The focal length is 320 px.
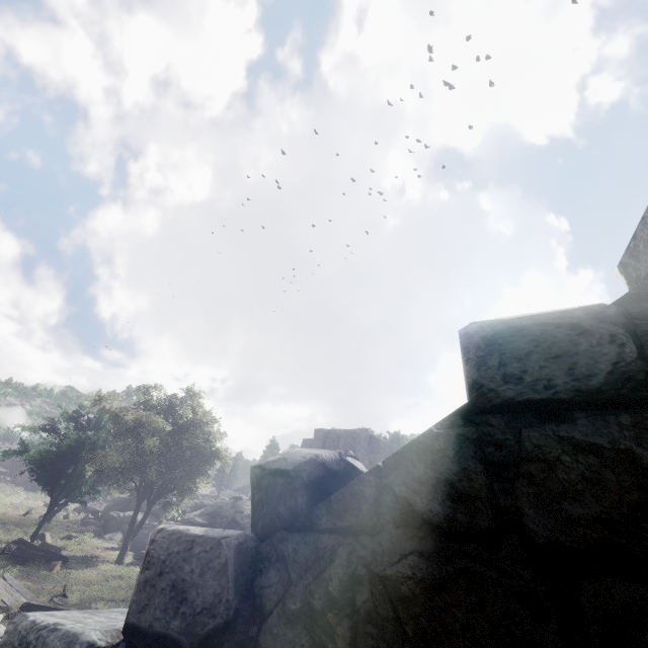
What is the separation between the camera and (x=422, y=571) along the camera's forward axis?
119 cm

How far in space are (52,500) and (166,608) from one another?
1369 inches

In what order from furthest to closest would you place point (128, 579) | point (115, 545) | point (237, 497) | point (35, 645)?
point (237, 497) > point (115, 545) > point (128, 579) > point (35, 645)

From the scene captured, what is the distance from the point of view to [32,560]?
19125mm

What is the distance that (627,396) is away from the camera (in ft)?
4.01

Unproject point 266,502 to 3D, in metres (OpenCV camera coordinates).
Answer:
(-0.29, 0.90, 1.62)

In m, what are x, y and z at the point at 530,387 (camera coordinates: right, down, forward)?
(0.87, 0.27, 1.37)

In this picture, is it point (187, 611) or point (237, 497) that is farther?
point (237, 497)

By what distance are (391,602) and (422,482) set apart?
43 centimetres

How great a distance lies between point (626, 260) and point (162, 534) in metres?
3.21

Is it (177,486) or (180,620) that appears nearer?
(180,620)

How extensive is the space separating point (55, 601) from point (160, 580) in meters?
18.5

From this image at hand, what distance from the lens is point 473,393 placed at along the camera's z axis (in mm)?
1472

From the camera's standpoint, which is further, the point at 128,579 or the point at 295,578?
the point at 128,579

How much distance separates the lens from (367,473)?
145cm

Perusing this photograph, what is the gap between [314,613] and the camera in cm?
125

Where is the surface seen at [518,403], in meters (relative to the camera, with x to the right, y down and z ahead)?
(0.81, 0.33, 1.35)

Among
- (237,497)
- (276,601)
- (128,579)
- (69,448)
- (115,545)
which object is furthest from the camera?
(237,497)

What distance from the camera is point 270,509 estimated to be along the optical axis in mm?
1589

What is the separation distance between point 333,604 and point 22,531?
134ft

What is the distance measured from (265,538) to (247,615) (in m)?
0.28

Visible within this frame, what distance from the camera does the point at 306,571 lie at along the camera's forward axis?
134cm

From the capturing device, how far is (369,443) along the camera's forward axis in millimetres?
32688
